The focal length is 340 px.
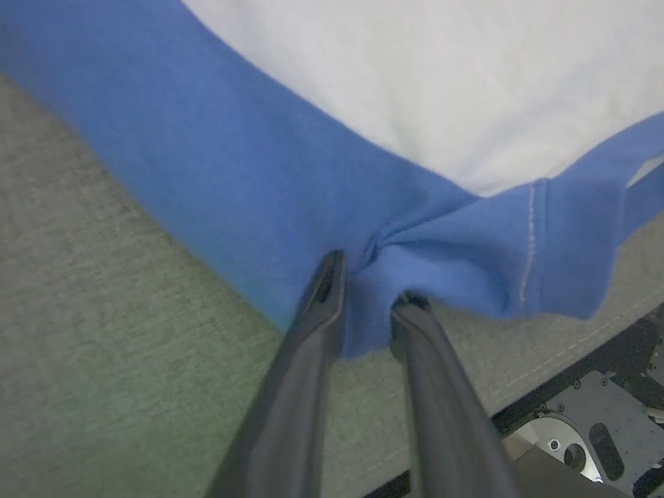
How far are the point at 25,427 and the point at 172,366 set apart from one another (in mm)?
41

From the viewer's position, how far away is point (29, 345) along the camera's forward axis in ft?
0.300

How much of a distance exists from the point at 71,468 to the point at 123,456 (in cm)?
1.4

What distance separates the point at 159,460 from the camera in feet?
0.319

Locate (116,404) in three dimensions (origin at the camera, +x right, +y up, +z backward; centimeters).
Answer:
(-5.9, -4.3, -9.6)

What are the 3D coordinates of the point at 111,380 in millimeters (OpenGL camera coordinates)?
(-61, -36, -96)

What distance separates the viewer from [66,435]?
0.311 ft

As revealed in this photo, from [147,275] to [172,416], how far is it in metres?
0.041

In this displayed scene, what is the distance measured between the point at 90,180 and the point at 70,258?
21 mm

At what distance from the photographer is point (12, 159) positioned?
0.090m

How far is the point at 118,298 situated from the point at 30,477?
0.054 meters

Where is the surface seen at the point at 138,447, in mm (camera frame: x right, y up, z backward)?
(-54, -56, -97)

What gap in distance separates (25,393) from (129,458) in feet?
0.107

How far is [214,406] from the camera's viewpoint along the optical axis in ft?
0.327

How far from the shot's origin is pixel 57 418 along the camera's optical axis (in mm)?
94

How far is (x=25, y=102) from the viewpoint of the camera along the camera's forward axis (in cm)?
9.0

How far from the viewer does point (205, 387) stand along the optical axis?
99mm

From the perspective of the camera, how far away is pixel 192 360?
0.323 feet
